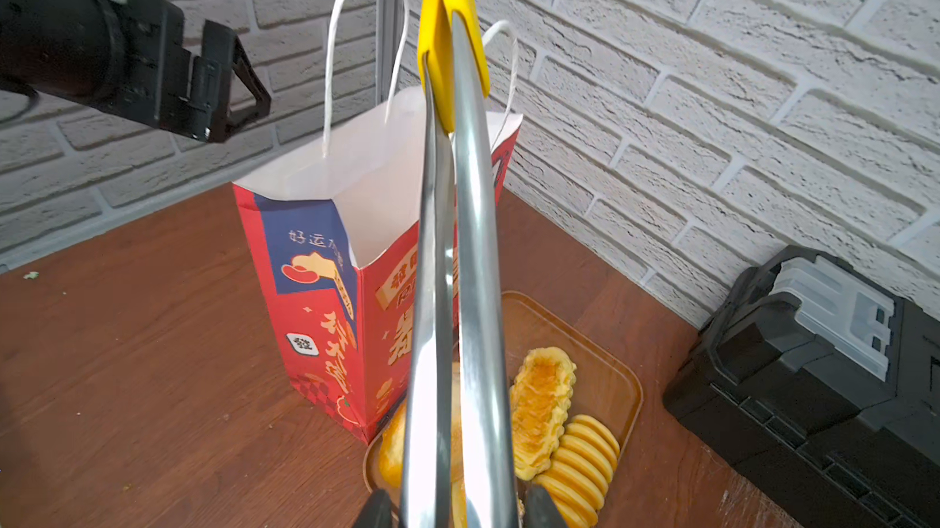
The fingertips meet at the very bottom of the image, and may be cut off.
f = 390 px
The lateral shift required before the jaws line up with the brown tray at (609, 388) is 0.18 meters right.
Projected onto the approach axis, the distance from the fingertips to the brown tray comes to 0.33 meters.
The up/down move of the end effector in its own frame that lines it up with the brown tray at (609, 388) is 0.24 meters down.
